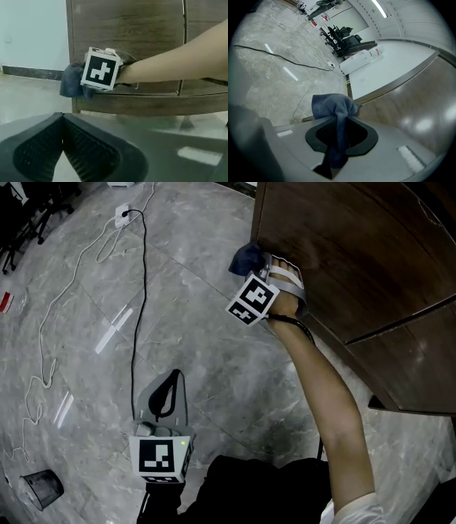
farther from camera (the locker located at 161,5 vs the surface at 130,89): The surface at 130,89.
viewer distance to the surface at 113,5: 350 mm.
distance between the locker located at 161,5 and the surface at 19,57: 1124 mm.
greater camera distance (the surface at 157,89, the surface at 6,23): The surface at 6,23.
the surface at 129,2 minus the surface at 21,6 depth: -362 mm.
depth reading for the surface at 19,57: 910 mm.
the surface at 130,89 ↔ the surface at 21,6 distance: 1044 mm.
